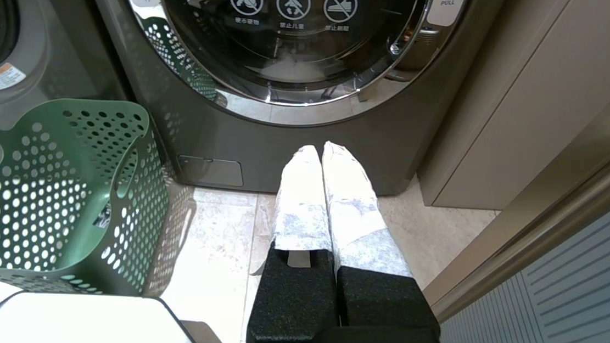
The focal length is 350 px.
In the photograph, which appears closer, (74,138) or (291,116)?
(291,116)

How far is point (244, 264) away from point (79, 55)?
0.584 metres

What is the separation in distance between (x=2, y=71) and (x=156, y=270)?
55.1 cm

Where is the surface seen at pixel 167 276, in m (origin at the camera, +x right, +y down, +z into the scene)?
(-0.336, 0.256, 0.846)

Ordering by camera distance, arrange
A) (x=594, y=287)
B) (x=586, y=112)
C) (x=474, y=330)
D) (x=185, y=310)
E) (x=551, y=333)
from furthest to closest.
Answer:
(x=185, y=310) > (x=586, y=112) > (x=474, y=330) > (x=551, y=333) > (x=594, y=287)

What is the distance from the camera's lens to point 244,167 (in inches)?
35.78

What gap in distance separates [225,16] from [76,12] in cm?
28.7

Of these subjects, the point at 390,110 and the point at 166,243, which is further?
the point at 166,243

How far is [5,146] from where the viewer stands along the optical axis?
0.673 metres

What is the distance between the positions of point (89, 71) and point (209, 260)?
0.507 metres

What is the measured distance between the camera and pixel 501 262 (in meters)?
0.376

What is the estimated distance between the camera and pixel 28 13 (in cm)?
63.0

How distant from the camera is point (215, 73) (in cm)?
65.7

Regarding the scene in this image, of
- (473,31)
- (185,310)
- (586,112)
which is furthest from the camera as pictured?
(185,310)

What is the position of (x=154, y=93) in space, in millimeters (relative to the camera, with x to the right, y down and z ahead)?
(-318, -165, 731)

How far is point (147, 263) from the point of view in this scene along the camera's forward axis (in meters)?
0.807

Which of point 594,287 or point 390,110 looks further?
point 390,110

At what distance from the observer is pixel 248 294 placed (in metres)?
0.832

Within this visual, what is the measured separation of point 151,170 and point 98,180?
27.6cm

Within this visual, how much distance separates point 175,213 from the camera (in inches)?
37.49

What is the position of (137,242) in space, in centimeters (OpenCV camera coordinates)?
(-35.6, 15.1, 73.6)

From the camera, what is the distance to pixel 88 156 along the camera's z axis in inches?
34.67

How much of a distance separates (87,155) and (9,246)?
0.274 m
